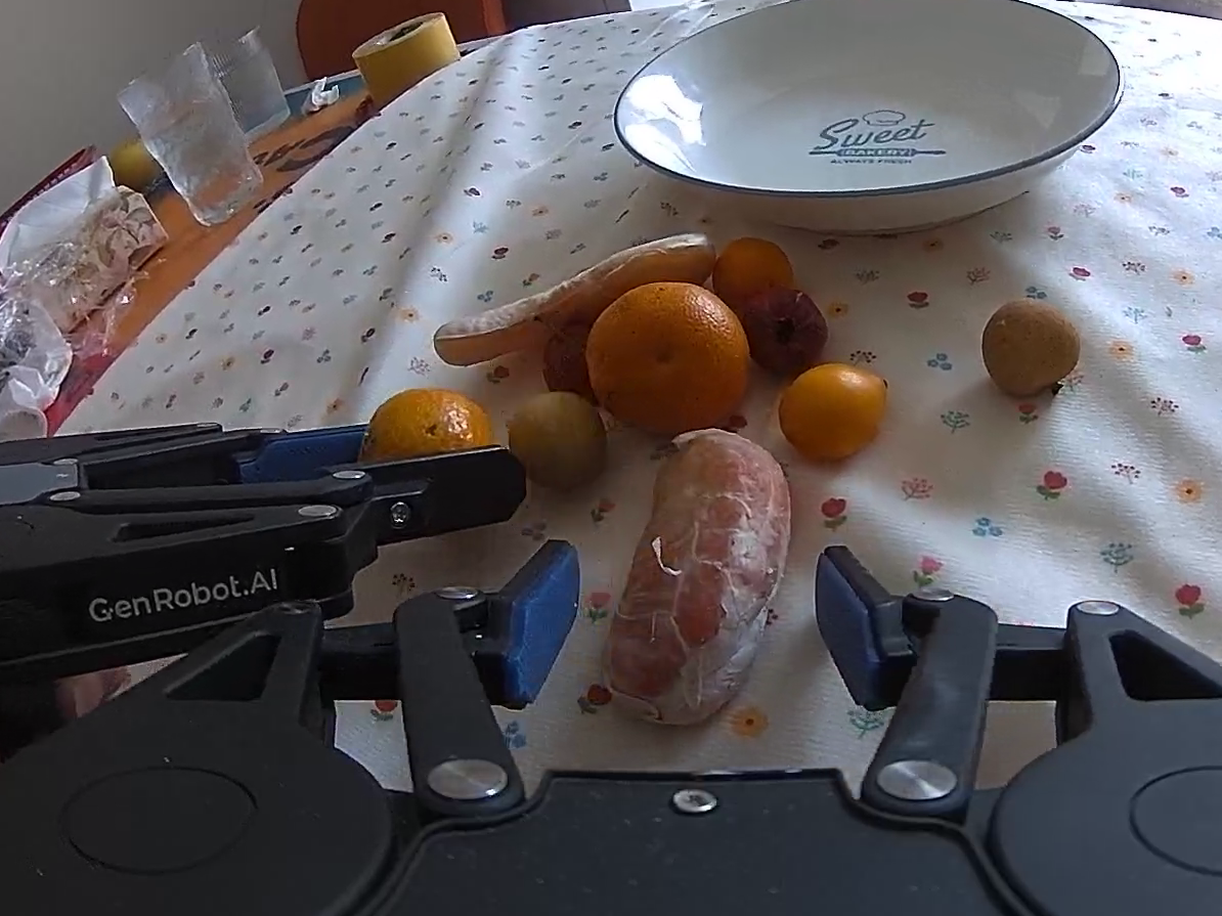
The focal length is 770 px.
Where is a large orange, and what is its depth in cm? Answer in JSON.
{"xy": [669, 353], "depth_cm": 19.6}
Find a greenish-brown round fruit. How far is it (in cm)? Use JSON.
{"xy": [557, 437], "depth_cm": 19.3}
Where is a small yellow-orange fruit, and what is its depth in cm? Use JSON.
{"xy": [833, 409], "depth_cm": 18.9}
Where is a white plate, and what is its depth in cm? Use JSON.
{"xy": [1097, 94], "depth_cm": 24.1}
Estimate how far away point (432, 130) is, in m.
0.446
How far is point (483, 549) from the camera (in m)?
0.201
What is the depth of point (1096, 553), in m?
0.158
